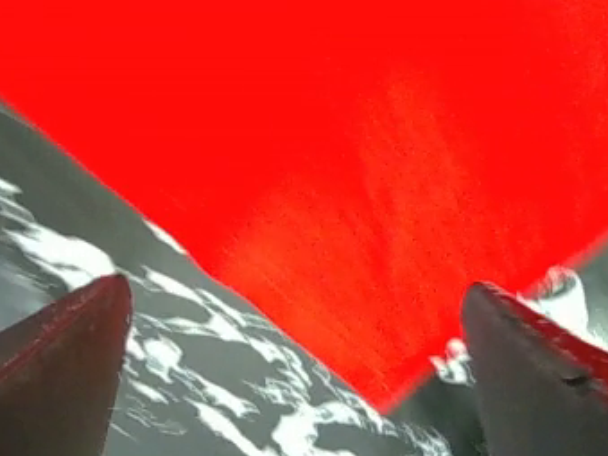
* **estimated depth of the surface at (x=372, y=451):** 35.1 cm
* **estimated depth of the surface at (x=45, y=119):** 27.0 cm
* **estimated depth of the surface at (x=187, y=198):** 28.2 cm
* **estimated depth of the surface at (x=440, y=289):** 29.8 cm
